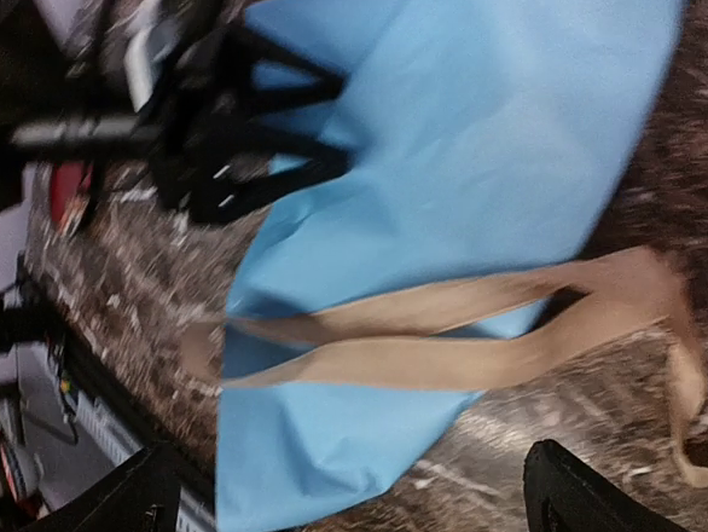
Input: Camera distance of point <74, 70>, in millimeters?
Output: 169
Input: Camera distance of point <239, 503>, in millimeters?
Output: 199
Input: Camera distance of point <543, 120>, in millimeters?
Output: 153
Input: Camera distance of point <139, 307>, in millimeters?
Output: 367
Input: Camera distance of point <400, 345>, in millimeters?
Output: 187
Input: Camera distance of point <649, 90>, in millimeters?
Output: 125
